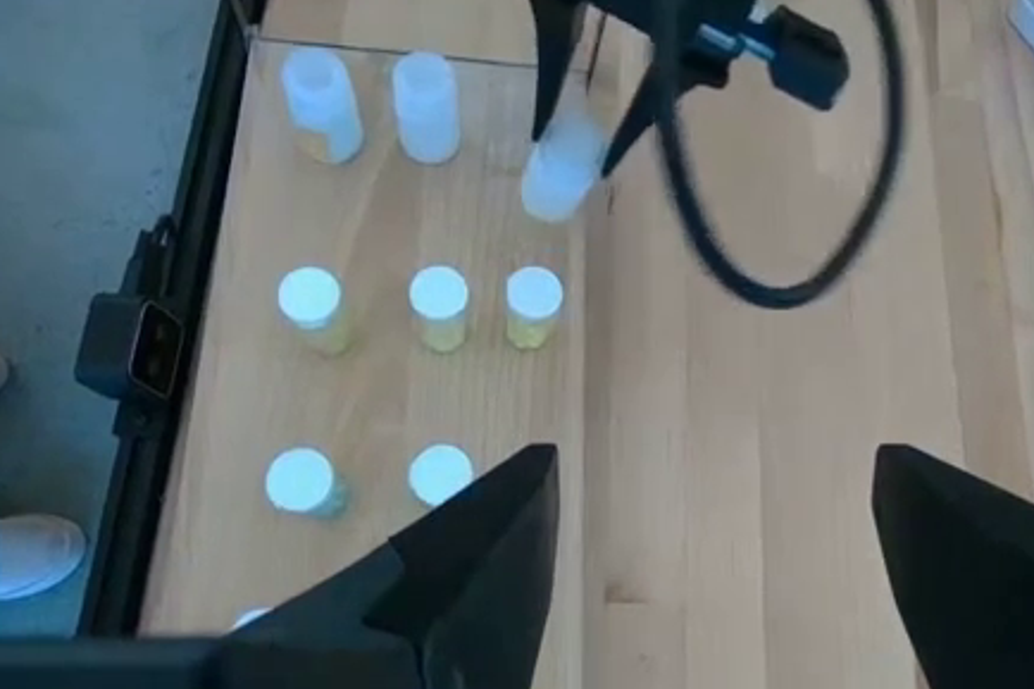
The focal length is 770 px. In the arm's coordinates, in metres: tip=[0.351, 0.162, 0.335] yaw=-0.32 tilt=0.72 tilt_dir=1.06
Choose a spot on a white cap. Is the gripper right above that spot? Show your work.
White cap: pixel (441, 466)
Where the gripper would land: (550, 595)
Error right in the image ≈ -0.056 m
Error up in the image ≈ 0.048 m
Image right, in the arm's axes = (cos(yaw), sin(yaw)) = (cos(-0.32), sin(-0.32)) = (0.949, -0.315)
Image up, in the arm's axes = (-sin(yaw), cos(yaw)) = (0.315, 0.949)
Move = error right × image right + error up × image up = -0.056 × (0.949, -0.315) + 0.048 × (0.315, 0.949) = (-0.038, 0.063) m
Goal = tip + move = (0.351, 0.162) + (-0.038, 0.063) = (0.313, 0.225) m
Distance to move = √((-0.038)² + 0.063²) = 0.074 m
Lined up (within 0.02 m)? 0.074 ≥ 0.02, so no
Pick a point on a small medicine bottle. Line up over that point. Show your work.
Small medicine bottle: pixel (310, 299)
Where the gripper would land: (550, 595)
Error right in the image ≈ -0.120 m
Error up in the image ≈ 0.119 m
Image right, in the arm's axes = (cos(yaw), sin(yaw)) = (cos(-0.32), sin(-0.32)) = (0.949, -0.315)
Image up, in the arm's axes = (-sin(yaw), cos(yaw)) = (0.315, 0.949)
Move = error right × image right + error up × image up = -0.120 × (0.949, -0.315) + 0.119 × (0.315, 0.949) = (-0.076, 0.151) m
Goal = tip + move = (0.351, 0.162) + (-0.076, 0.151) = (0.275, 0.313) m
Distance to move = √((-0.076)² + 0.151²) = 0.169 m
Lined up before moving (within 0.02 m)? 0.169 ≥ 0.02, so no
